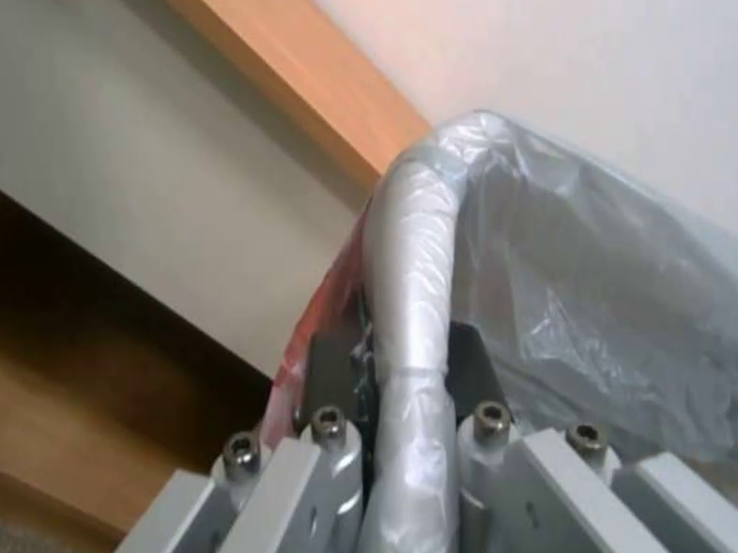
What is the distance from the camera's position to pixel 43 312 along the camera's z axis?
0.507m

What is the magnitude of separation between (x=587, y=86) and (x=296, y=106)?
0.362 meters

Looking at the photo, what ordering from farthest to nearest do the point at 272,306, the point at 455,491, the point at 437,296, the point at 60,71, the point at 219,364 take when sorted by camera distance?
1. the point at 219,364
2. the point at 272,306
3. the point at 60,71
4. the point at 437,296
5. the point at 455,491

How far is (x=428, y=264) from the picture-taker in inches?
4.75

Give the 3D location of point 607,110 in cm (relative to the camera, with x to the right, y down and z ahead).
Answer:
(25.1, -13.1, 49.0)

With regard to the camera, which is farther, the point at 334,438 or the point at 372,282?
the point at 372,282

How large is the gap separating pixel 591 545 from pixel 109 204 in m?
0.333

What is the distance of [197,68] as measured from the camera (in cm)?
28.2

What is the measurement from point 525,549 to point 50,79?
0.324 meters

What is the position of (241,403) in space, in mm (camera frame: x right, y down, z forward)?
(-180, 135, 641)

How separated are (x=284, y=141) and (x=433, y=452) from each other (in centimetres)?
24.0

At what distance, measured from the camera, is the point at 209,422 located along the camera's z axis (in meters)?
0.584

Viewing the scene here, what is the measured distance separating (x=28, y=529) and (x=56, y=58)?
0.372 m

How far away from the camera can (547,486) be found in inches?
3.11

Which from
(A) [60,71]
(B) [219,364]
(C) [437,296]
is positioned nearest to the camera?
(C) [437,296]

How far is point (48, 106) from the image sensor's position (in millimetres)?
283

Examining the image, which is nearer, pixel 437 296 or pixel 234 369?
pixel 437 296

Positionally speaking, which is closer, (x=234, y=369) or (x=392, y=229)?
(x=392, y=229)

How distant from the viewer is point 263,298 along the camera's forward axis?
35.6 cm

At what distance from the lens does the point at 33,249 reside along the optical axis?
0.540 meters

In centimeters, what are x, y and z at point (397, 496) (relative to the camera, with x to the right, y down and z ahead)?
(0.6, 3.4, 9.3)

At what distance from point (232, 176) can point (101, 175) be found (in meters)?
0.088

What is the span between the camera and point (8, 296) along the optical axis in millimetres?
487
